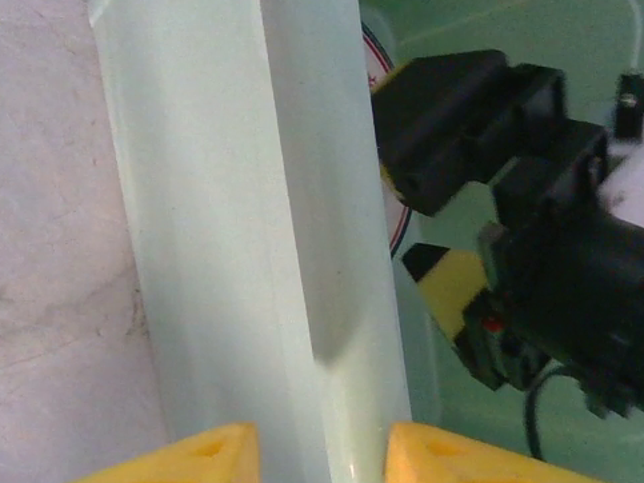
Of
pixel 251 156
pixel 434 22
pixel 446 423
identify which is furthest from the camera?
pixel 446 423

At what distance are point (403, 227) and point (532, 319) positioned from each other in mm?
151

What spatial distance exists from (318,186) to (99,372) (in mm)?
196

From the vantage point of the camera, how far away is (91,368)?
0.240 metres

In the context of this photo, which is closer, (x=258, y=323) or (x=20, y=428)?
(x=258, y=323)

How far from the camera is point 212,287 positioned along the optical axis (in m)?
0.178

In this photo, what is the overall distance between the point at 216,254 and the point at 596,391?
0.448 feet

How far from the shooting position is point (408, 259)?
0.977 ft

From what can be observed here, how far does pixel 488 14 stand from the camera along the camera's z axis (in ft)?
1.048

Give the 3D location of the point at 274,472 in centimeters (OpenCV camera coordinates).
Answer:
(-1.5, 7.0, 15.7)

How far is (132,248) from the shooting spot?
9.96 inches

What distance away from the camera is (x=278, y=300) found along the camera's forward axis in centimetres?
14.1

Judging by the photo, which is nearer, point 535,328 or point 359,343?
point 359,343

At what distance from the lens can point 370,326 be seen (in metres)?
0.094

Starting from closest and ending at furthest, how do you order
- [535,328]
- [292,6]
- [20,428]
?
[292,6]
[535,328]
[20,428]

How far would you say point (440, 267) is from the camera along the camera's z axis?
0.934 feet

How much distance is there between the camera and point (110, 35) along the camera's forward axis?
225 millimetres

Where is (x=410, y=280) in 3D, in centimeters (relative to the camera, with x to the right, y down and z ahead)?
(6.2, 2.8, 36.8)

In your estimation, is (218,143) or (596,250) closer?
(218,143)

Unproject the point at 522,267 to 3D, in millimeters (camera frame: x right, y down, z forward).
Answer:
(71, 9, 185)

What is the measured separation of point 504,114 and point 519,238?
0.044m

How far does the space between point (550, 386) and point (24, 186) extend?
1.042 feet

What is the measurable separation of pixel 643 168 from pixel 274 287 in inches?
6.61
